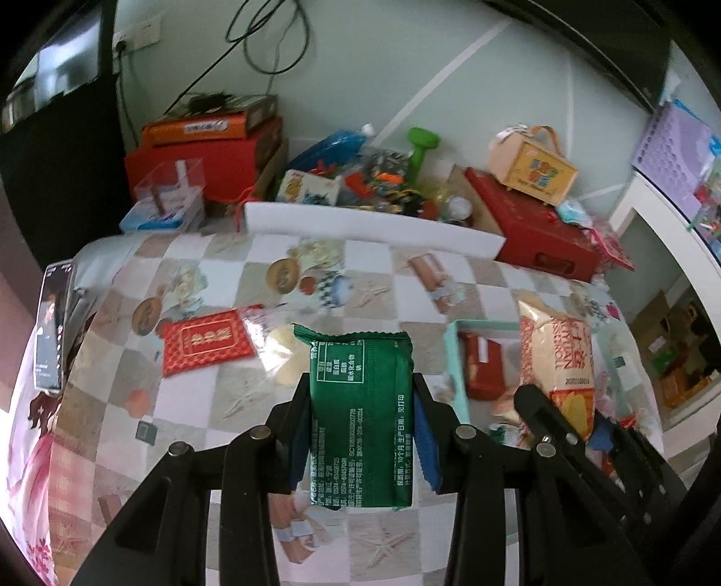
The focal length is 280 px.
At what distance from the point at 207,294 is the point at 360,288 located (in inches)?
7.11

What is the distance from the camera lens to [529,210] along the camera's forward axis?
50.5cm

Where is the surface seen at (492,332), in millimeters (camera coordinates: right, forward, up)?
(161, 307, -27)

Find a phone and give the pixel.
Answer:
[52, 325]

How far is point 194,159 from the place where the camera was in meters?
0.374

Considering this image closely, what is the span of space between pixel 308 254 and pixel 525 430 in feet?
0.997

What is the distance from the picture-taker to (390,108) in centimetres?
49.6

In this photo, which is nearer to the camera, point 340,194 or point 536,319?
point 536,319

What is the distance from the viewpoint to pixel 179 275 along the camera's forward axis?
291 mm

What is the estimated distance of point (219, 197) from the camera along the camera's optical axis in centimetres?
43.5

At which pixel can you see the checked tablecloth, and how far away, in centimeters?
[374,266], 35.1 centimeters

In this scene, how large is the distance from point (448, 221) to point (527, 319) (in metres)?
0.389

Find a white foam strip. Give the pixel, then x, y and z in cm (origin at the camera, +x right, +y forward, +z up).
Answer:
[374,228], at (2.2, 38.6, 11.8)

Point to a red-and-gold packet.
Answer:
(205,343)

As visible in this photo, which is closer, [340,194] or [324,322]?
[324,322]

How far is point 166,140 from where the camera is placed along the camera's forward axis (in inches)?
13.85

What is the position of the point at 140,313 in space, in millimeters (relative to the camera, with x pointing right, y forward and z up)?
(-257, 251, -4)

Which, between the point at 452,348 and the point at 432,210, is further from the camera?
the point at 432,210

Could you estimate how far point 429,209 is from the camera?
50.8cm

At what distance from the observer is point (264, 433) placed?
0.076 metres

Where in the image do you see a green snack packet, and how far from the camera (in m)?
(362,419), 0.099 m

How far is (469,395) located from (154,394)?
317 mm
